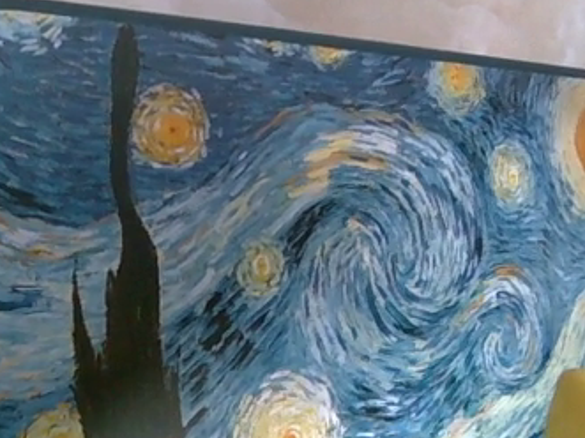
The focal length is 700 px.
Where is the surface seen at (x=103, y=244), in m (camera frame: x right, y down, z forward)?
(-0.026, 0.004, 0.094)

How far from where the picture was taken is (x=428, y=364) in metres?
0.139

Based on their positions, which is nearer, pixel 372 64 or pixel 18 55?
pixel 18 55

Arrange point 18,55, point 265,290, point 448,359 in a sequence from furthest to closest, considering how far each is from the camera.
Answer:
point 448,359 → point 265,290 → point 18,55

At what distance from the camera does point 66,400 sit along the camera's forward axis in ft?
0.301

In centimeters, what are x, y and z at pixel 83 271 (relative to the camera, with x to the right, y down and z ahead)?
(-2.8, 0.7, 9.3)

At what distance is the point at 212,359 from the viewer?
0.107 metres

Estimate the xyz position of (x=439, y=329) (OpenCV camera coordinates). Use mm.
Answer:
(28, 21, 141)

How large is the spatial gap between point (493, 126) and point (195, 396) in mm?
87

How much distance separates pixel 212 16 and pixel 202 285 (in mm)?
113

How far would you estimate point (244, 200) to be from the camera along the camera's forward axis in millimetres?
110

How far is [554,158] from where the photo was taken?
167mm

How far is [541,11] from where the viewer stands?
11.98 inches

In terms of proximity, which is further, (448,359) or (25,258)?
(448,359)

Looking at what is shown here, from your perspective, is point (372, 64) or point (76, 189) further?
point (372, 64)

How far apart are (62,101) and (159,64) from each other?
0.016 metres

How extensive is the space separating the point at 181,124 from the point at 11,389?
4.3cm

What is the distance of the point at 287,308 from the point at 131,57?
0.157ft

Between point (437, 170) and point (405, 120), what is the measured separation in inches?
0.50

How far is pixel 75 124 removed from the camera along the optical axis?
0.297 ft

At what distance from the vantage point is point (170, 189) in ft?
0.331

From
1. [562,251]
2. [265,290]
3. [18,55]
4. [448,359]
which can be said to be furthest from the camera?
[562,251]

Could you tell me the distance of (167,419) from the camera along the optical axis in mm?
102
